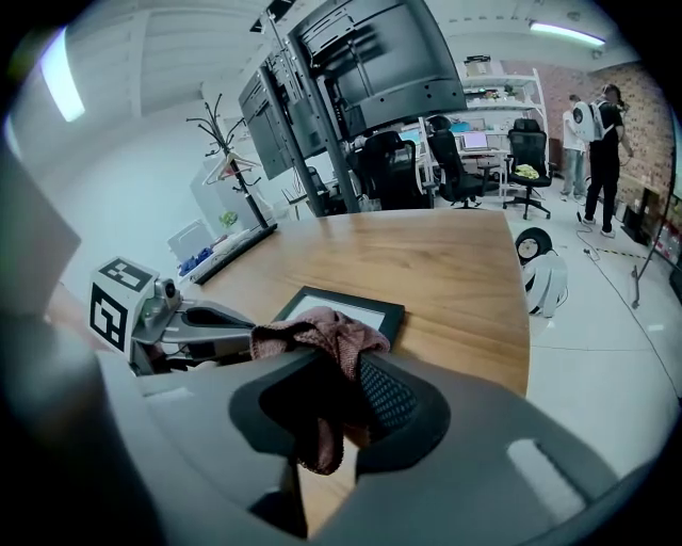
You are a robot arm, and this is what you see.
closer to viewer pixel (259, 222) vs pixel (262, 268):
pixel (262, 268)
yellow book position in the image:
not found
Euclidean distance pixel (252, 179) to the pinkish-brown cloth near (320, 334):
1.644 meters
pixel (314, 149) depth from viewpoint:
0.638 meters
